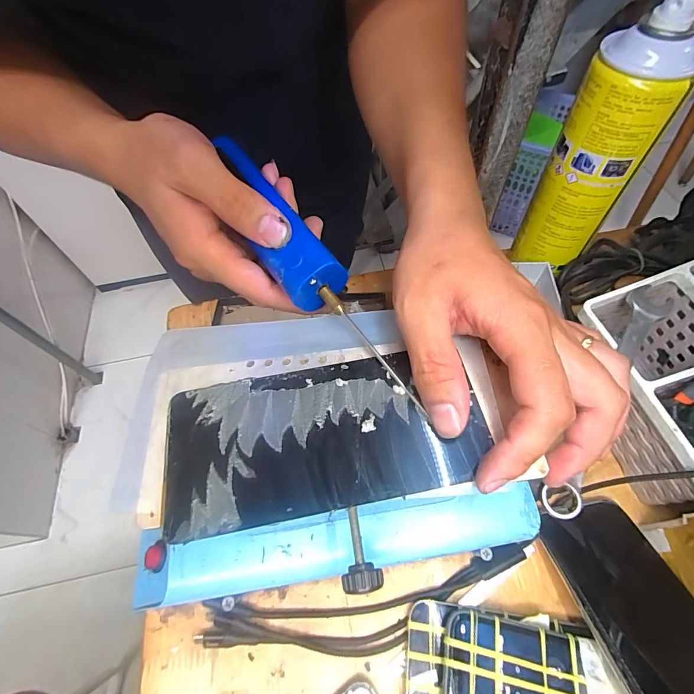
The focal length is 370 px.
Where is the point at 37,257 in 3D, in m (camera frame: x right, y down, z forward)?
(-0.854, -0.247, 1.047)

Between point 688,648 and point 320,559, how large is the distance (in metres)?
0.236

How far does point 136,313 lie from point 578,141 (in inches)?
51.24

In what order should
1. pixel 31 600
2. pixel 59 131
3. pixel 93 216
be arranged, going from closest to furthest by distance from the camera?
pixel 59 131, pixel 31 600, pixel 93 216

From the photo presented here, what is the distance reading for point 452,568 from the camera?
0.884 ft

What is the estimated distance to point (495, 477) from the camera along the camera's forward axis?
0.158 meters

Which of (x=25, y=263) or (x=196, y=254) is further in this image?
(x=25, y=263)

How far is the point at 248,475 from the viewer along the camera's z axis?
17.5cm

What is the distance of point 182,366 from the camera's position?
211 mm

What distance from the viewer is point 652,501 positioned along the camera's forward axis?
0.884 feet

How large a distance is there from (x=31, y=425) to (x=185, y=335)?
102.1cm

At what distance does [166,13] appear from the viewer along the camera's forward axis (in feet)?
0.887

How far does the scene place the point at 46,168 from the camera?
1023 mm

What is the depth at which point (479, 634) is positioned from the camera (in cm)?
22.9

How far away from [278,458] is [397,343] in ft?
0.288

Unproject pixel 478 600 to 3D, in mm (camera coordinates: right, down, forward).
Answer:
(91, 175, 258)

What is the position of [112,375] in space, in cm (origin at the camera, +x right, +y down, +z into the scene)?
(-70.2, 8.6, 113.5)

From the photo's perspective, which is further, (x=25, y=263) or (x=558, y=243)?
(x=25, y=263)

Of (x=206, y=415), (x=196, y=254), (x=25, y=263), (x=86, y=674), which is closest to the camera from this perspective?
(x=206, y=415)

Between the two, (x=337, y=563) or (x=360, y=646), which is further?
(x=360, y=646)

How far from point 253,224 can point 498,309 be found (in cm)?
13.5

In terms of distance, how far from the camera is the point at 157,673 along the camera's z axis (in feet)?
0.806

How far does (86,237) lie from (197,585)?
1307 millimetres
